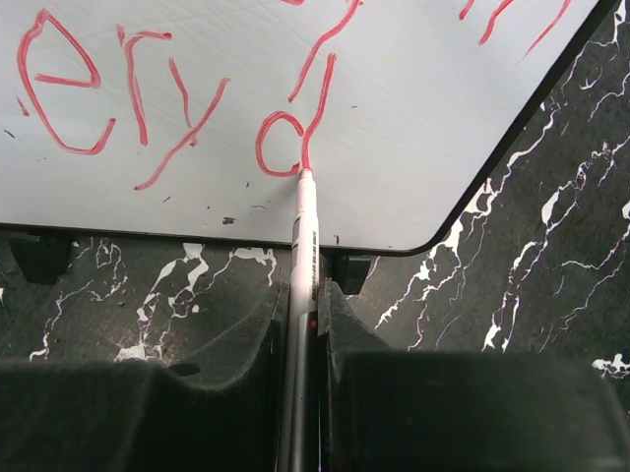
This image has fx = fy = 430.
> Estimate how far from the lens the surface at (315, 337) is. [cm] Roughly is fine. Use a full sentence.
Seen from the camera, the surface at (315, 337) lies at a depth of 12 cm.
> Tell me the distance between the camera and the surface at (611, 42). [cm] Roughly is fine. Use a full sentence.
The surface at (611, 42) sits 32 cm from the camera.
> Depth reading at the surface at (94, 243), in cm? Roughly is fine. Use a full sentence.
Relative to the camera, the surface at (94, 243) sits at a depth of 23 cm.
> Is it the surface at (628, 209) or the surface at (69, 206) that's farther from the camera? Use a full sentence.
For the surface at (628, 209) versus the surface at (69, 206), the deeper object is the surface at (628, 209).
